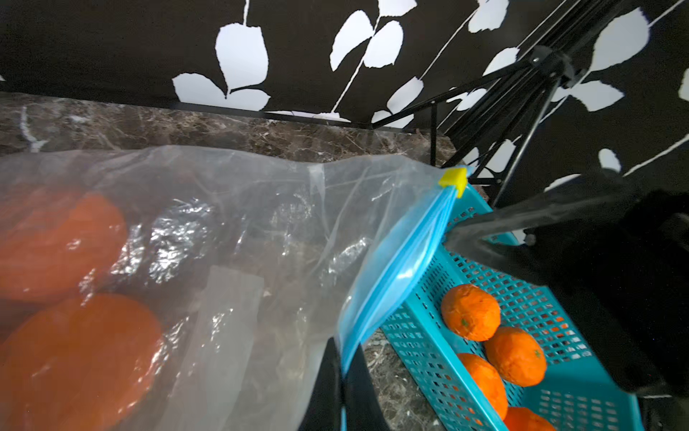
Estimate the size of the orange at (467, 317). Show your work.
Real size ~ 6.6 cm
Edges: (457, 334), (483, 291)
Size in the image = sqrt((483 - 457)**2 + (334 - 291)**2) = 50 px
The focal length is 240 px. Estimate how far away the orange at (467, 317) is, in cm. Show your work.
Depth = focal length * real size / size in the image = 240 * 6.6 / 50 = 31.7 cm
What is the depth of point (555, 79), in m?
0.336
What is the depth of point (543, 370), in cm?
32.6
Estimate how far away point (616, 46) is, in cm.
51.1
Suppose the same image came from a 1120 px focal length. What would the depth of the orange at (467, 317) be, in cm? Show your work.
Depth = focal length * real size / size in the image = 1120 * 6.6 / 50 = 147.8 cm
